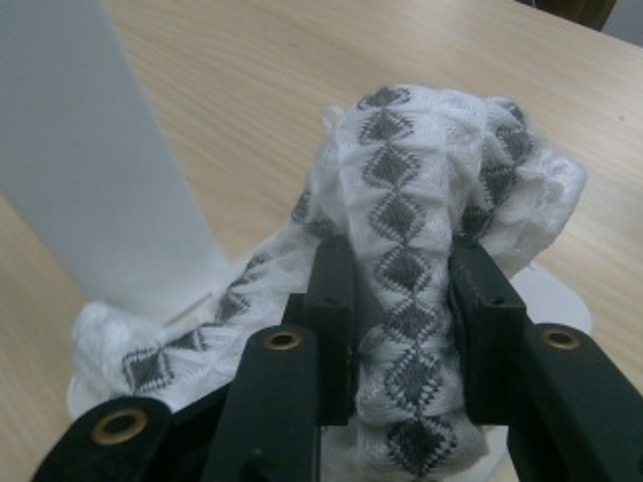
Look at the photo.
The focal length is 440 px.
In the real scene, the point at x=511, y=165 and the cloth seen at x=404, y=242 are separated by 33 millimetres, point to point.
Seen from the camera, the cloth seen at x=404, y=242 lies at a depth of 85 millimetres.
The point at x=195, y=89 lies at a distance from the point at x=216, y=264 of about 206 millimetres.
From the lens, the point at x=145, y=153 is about 114 millimetres away.
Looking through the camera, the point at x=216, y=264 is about 125 millimetres away.
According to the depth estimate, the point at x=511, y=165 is 94 millimetres from the camera.
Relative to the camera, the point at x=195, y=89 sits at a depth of 294 millimetres.
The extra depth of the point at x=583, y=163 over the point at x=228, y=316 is 146 millimetres.
